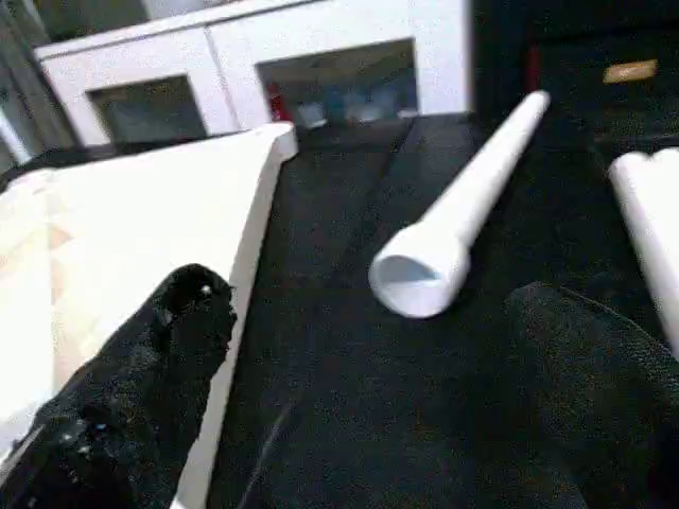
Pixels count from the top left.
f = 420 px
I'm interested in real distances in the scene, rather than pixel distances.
how far is it the spot at [563, 491] to the spot at [256, 297]
Answer:
around 0.221m
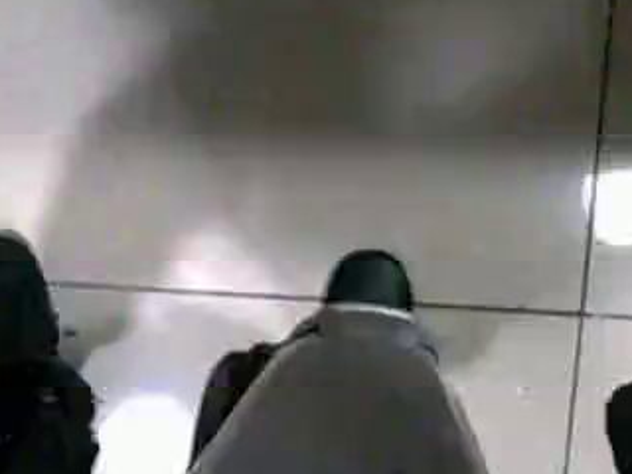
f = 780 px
how far is it the spot at [42, 99] to the tiled floor at [259, 28]
Answer:
around 0.145m
